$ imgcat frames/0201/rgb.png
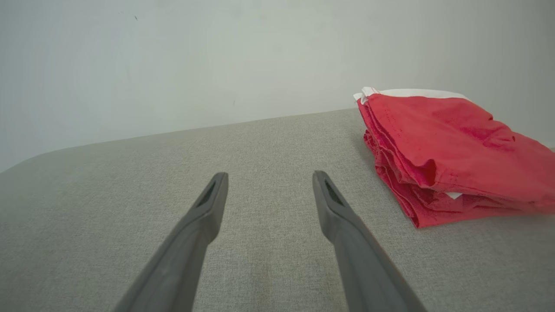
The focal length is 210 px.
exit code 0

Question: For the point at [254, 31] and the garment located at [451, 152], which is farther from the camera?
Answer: point at [254, 31]

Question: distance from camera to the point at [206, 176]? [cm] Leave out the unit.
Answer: 28.9

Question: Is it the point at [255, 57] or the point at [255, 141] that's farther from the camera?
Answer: point at [255, 57]

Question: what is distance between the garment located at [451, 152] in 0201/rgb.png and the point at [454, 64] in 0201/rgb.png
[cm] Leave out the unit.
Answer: 53.1

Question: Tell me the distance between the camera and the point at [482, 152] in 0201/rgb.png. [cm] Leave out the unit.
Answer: 20.5

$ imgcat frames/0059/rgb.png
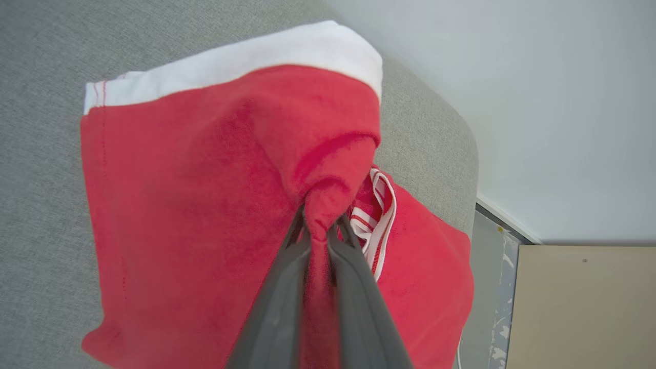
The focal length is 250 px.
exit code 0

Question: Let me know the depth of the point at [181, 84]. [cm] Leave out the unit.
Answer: 16.4

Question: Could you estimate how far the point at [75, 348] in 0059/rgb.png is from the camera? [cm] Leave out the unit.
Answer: 14.8

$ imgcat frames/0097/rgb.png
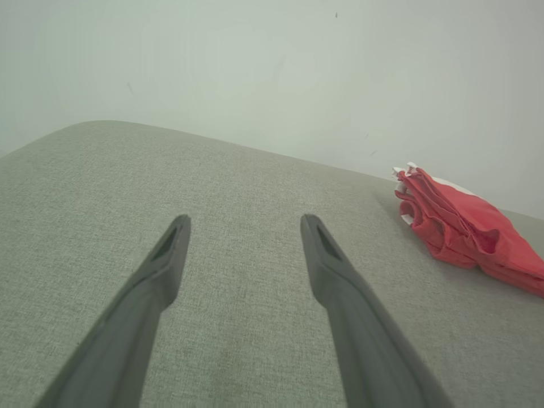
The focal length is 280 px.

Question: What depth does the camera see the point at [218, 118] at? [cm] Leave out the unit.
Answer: 64.6

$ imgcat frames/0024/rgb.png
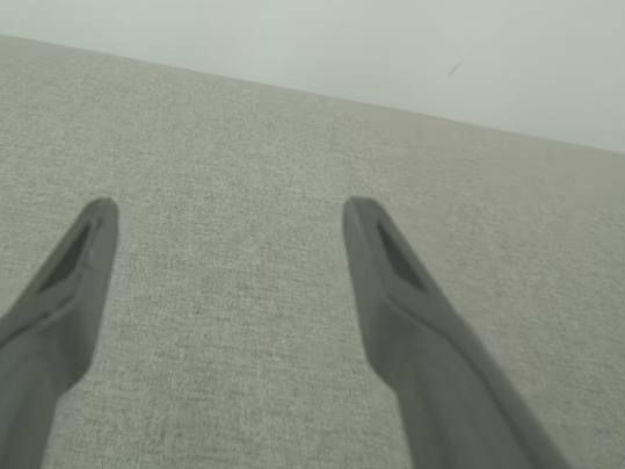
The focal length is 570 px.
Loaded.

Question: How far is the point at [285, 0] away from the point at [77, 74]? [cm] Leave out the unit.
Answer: 28.9

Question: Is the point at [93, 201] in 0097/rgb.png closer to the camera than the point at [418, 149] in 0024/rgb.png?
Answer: yes

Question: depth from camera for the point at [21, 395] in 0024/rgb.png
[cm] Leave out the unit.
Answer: 6.9

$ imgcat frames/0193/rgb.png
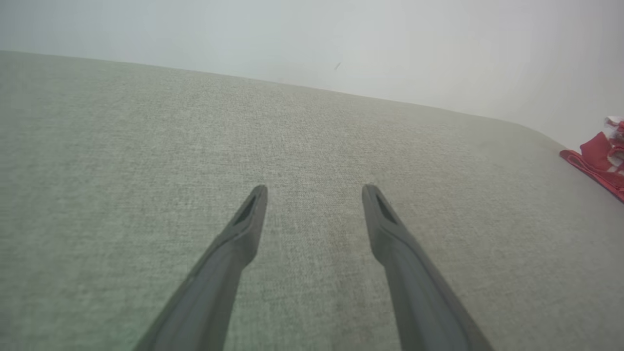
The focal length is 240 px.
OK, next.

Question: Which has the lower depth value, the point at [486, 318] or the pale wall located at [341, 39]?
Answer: point at [486, 318]

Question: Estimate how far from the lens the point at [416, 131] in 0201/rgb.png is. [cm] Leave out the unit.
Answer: 20.8

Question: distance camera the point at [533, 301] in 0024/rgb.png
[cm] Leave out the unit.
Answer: 29.6

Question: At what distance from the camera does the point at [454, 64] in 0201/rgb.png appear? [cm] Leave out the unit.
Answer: 53.5

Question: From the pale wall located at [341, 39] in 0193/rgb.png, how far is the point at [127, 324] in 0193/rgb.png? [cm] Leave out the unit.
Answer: 51.3

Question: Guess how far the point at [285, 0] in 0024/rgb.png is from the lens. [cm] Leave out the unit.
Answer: 59.5

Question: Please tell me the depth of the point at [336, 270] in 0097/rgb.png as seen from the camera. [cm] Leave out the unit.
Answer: 8.0

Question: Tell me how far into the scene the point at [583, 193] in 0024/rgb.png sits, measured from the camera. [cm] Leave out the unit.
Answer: 42.0

